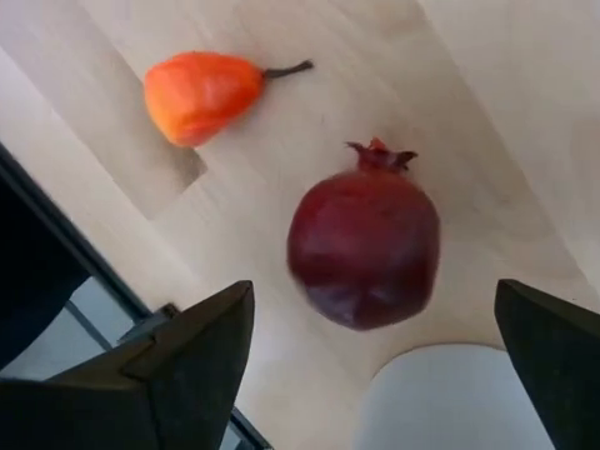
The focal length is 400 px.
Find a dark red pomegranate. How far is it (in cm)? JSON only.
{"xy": [363, 250], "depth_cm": 9.8}
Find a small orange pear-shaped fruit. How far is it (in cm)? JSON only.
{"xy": [199, 95], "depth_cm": 11.4}
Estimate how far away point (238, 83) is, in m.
0.119
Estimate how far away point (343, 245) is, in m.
0.098
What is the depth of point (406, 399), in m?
0.144
